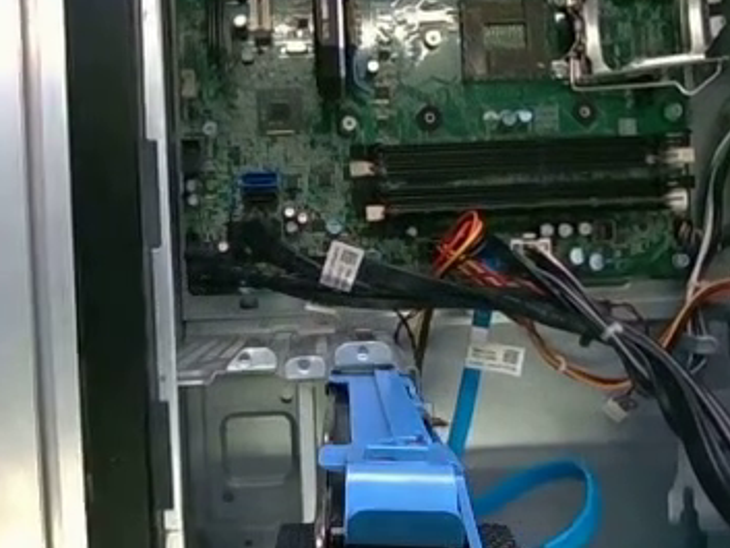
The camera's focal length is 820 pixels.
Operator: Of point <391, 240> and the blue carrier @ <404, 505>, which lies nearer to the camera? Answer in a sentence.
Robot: I'd say the blue carrier @ <404, 505>.
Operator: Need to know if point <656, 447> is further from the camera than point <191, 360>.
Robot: Yes
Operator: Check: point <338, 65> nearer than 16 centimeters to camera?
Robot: No
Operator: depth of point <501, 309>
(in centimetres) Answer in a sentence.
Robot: Point <501, 309> sits about 34.2 centimeters away.
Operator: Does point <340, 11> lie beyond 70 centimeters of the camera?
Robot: No
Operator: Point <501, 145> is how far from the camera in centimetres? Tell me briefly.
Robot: 38.9 centimeters or so.
